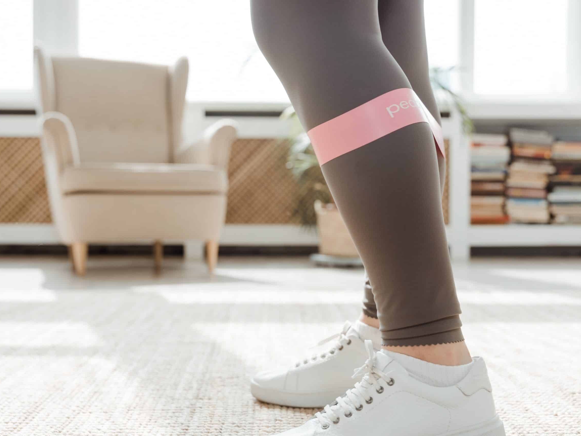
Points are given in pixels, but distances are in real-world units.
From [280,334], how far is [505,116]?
238cm

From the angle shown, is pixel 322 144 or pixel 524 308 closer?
pixel 322 144

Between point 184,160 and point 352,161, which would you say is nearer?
point 352,161

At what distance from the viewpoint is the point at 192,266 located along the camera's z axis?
2508 mm

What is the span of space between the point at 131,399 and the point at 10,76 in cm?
341

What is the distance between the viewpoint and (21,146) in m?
2.96

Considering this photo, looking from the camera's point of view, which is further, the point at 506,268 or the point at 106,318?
the point at 506,268

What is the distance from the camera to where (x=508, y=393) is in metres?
0.65

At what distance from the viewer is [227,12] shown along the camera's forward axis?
11.0ft

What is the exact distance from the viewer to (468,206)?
2944 mm

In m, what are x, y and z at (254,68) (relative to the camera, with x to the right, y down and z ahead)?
(-0.22, -0.91, 3.35)

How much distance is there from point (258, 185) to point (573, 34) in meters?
2.22

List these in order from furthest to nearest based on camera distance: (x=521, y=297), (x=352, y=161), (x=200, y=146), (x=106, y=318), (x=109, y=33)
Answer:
(x=109, y=33) > (x=200, y=146) > (x=521, y=297) > (x=106, y=318) > (x=352, y=161)

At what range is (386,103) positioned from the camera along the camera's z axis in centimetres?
42

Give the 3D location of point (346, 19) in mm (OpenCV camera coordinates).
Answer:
(44, -156, 430)

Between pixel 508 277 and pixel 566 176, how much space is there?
127 cm

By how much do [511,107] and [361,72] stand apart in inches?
109

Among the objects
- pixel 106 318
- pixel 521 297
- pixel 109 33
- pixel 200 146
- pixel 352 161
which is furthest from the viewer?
pixel 109 33

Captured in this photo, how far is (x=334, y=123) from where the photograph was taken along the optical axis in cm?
43

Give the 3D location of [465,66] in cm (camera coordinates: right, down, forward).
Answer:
(104, -91, 325)

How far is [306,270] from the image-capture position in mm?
2357

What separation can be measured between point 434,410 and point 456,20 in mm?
3288

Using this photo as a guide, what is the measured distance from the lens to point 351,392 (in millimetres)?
465
